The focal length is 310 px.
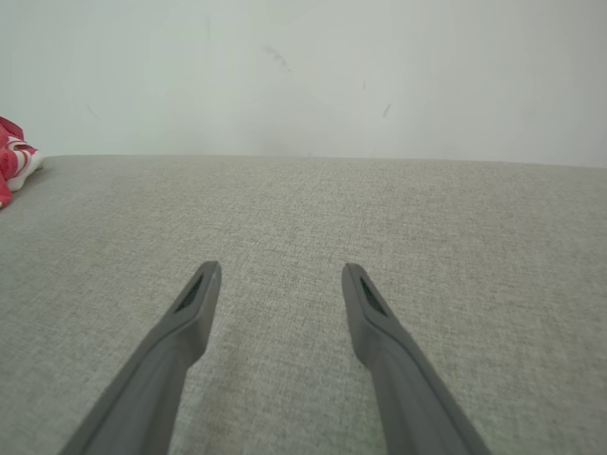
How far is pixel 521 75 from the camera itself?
0.37m

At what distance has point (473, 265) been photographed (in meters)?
0.14

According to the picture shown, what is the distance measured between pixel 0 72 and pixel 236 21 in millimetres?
586

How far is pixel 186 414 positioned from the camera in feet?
0.32

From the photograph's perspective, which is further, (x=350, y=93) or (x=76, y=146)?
(x=76, y=146)

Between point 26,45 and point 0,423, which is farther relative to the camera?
point 26,45

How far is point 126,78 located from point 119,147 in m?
0.16

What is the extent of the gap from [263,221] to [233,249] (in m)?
0.03

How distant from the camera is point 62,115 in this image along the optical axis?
0.62 meters

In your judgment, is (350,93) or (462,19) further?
(350,93)

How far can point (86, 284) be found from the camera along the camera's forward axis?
0.15 metres

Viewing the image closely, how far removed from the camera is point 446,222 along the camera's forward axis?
0.565 feet

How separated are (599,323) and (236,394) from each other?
5.16 inches

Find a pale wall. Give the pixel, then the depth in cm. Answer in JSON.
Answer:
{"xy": [324, 69], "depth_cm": 42.9}

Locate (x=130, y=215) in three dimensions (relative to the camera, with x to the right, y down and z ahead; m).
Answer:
(-0.118, -0.008, 0.204)

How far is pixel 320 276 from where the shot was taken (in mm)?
142

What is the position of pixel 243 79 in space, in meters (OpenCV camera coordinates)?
(-0.092, -0.226, 0.467)

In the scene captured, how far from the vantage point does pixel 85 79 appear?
1.805ft
